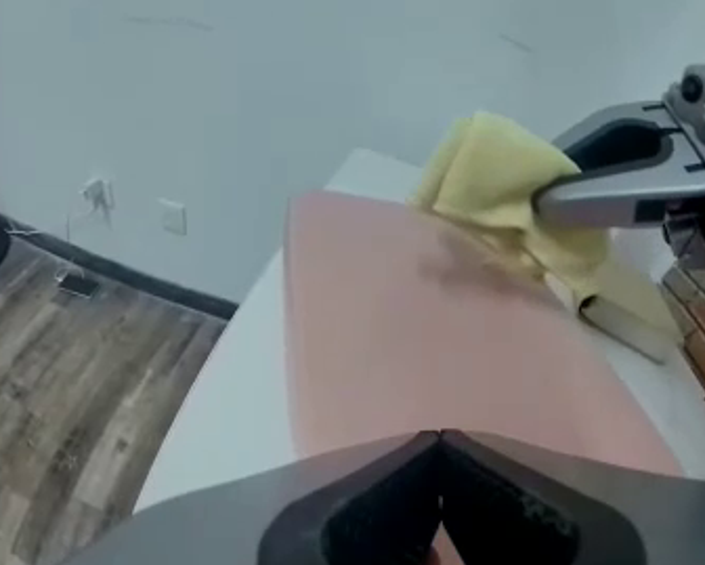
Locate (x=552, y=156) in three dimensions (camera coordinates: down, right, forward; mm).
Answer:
(-73, 109, 146)

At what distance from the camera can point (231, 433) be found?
0.572 ft

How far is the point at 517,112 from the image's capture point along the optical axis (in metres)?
0.574

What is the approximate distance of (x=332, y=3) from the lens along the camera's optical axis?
1.763 ft

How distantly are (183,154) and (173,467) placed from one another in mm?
864

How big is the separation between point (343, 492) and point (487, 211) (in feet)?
0.513

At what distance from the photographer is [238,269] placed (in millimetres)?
1012

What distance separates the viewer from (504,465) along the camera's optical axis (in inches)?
2.89

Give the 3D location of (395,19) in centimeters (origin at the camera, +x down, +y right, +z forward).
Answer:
(-53.2, 5.8, 53.2)

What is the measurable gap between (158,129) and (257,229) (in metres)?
0.385

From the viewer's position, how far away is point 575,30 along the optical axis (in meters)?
0.439

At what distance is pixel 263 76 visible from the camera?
65.5cm

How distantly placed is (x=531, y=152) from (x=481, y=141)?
30 mm

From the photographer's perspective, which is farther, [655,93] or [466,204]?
[655,93]

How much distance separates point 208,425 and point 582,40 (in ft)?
2.774

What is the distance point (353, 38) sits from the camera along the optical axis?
57.2 centimetres

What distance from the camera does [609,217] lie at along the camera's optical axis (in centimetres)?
13.8

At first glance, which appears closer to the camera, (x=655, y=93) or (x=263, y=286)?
(x=263, y=286)

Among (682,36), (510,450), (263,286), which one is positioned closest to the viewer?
(510,450)

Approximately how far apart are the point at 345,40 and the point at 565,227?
0.646 metres

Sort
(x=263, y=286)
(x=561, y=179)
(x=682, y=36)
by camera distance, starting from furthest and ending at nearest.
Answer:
(x=682, y=36) > (x=263, y=286) > (x=561, y=179)

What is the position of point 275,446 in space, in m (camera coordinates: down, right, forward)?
(0.092, -0.047, 0.173)

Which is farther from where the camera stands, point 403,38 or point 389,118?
point 389,118
